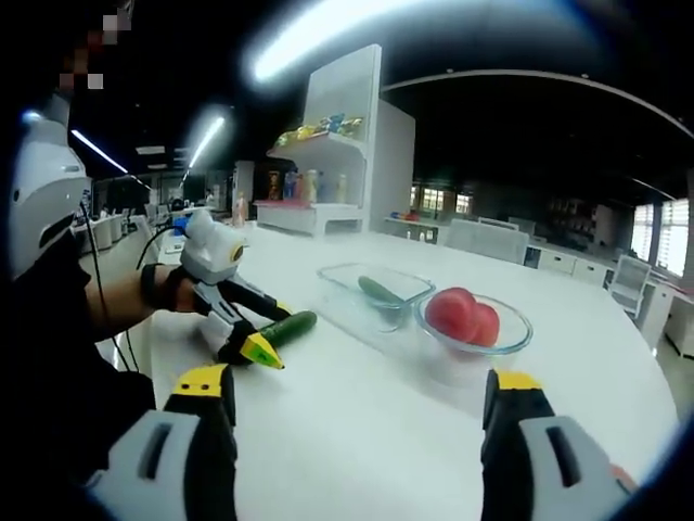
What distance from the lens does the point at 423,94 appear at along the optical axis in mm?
2855

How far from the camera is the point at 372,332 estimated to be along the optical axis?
0.34 m

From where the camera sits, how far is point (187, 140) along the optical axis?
394.8cm

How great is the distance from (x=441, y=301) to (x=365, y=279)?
0.798 feet

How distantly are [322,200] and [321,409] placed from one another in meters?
1.36

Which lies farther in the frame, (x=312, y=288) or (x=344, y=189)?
(x=344, y=189)

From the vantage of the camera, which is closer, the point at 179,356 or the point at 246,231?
the point at 179,356

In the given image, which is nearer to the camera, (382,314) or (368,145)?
(382,314)

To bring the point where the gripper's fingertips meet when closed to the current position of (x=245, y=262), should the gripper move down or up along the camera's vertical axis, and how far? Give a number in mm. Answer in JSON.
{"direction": "up", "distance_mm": 51}

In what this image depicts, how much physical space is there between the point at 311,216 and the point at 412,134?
3.29m

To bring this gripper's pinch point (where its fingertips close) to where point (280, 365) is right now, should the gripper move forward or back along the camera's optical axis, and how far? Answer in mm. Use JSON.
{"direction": "forward", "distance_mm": 77}

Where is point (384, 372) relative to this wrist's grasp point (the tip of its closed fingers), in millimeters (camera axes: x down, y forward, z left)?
(79, 122, -19)

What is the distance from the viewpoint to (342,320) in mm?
367

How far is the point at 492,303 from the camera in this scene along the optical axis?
0.32m

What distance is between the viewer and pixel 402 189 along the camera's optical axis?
3.54 meters

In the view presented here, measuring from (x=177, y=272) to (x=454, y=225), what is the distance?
1.21 m

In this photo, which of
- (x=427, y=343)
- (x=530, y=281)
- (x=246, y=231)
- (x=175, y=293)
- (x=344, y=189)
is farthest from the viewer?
(x=344, y=189)

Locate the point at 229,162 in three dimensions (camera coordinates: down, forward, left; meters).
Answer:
(-2.894, 5.488, 3.822)

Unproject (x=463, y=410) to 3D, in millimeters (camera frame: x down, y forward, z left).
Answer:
(158, 184, -110)

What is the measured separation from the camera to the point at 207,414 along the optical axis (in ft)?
0.18

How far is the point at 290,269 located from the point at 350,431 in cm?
49.4

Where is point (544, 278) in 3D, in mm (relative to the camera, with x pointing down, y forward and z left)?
(70, 678, -728)

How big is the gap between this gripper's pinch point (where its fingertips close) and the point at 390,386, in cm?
13.3

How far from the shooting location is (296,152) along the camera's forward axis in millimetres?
1319

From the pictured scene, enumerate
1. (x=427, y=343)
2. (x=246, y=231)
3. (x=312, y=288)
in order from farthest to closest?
(x=246, y=231) → (x=312, y=288) → (x=427, y=343)

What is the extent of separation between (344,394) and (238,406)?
113 millimetres

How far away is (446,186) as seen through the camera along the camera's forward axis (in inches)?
142.76
